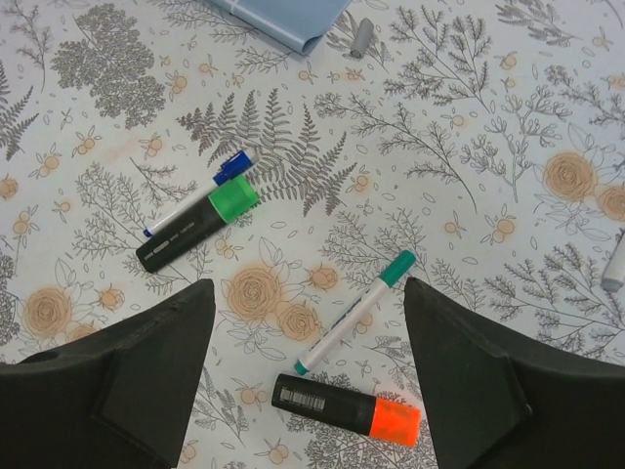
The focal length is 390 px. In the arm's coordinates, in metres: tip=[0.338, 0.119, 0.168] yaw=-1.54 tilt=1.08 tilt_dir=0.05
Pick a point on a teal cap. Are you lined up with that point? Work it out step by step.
Teal cap: pixel (392, 274)
Spot straight below the gripper: (320, 303)
Error right in the picture ≈ 0.054 m
Error up in the picture ≈ 0.021 m
Picture right, in the arm's axes = (cos(yaw), sin(yaw)) = (cos(-1.54), sin(-1.54)) = (0.031, -1.000)
Picture up, in the arm's axes = (-sin(yaw), cos(yaw)) = (1.000, 0.031)
Move = error right × picture right + error up × picture up = 0.054 × (0.031, -1.000) + 0.021 × (1.000, 0.031) = (0.023, -0.053) m
Goal = tip + move = (0.338, 0.119) + (0.023, -0.053) = (0.361, 0.066) m
Length of the move = √(0.023² + (-0.053)²) = 0.058 m
Lined up (within 0.02 m)? 0.058 ≥ 0.02, so no
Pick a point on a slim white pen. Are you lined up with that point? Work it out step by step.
Slim white pen: pixel (248, 156)
Spot straight below the gripper: (320, 303)
Error right in the picture ≈ -0.059 m
Error up in the picture ≈ 0.120 m
Picture right, in the arm's axes = (cos(yaw), sin(yaw)) = (cos(-1.54), sin(-1.54)) = (0.031, -1.000)
Picture up, in the arm's axes = (-sin(yaw), cos(yaw)) = (1.000, 0.031)
Move = error right × picture right + error up × picture up = -0.059 × (0.031, -1.000) + 0.120 × (1.000, 0.031) = (0.118, 0.063) m
Goal = tip + move = (0.338, 0.119) + (0.118, 0.063) = (0.456, 0.182) m
Length of the move = √(0.118² + 0.063²) = 0.134 m
Lined up (within 0.02 m)? 0.134 ≥ 0.02, so no
